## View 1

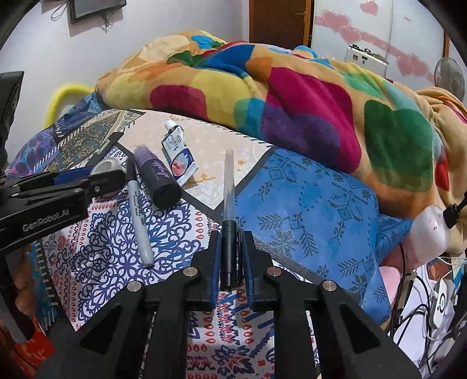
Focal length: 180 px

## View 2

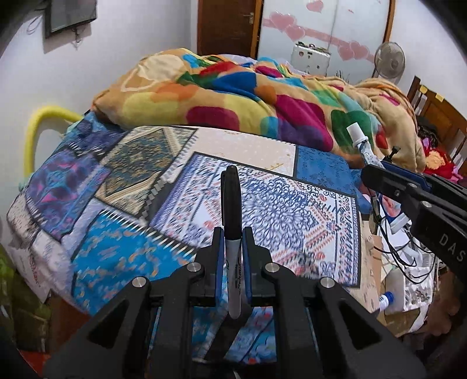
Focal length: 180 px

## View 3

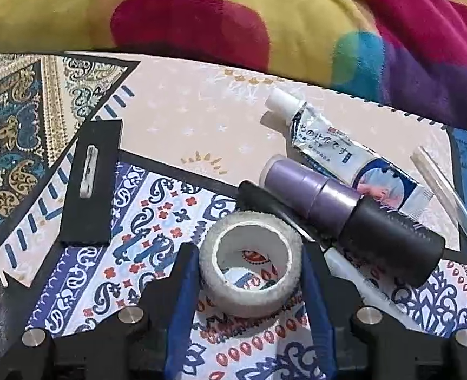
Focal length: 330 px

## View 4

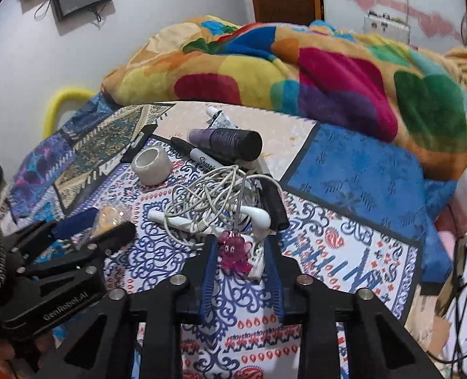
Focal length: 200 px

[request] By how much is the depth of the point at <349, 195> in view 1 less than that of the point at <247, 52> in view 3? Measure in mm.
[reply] 104 mm
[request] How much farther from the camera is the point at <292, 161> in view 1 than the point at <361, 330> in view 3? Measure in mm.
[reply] 102 mm
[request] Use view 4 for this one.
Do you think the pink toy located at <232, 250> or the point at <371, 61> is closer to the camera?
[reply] The pink toy located at <232, 250>
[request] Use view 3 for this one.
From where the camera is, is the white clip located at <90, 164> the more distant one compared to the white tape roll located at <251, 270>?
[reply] Yes
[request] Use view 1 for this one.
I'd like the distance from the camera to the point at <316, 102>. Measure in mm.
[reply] 198 mm
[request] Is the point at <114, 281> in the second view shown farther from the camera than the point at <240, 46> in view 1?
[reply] No
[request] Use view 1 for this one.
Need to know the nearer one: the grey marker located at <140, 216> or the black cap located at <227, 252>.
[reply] The black cap
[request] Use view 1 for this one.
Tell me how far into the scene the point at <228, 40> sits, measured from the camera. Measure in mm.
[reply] 1680 mm
